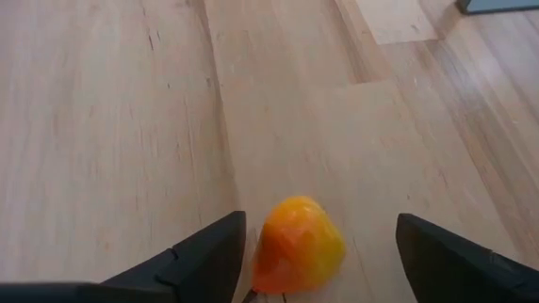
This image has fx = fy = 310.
| the tiny orange-red fruit width | 1.3 in |
